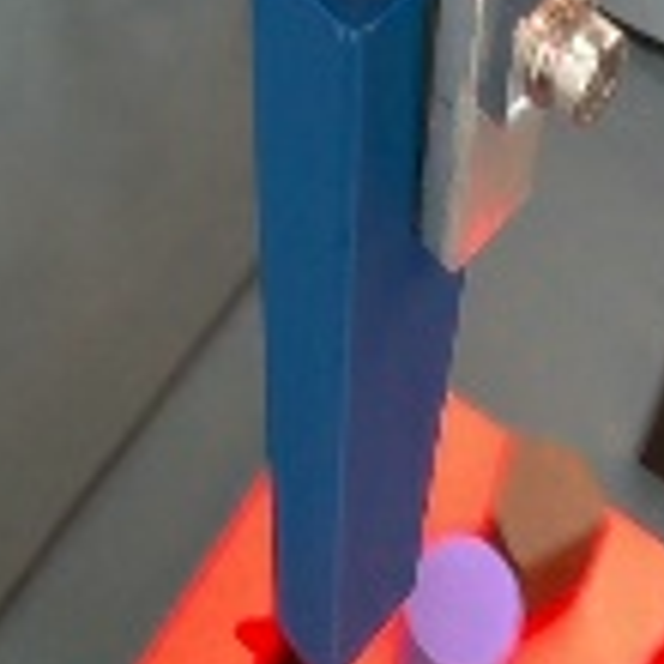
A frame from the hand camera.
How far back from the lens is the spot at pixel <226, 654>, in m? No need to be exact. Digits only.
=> 0.37
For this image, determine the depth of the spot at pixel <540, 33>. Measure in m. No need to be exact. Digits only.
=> 0.12
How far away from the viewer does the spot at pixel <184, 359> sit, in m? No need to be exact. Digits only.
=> 0.49
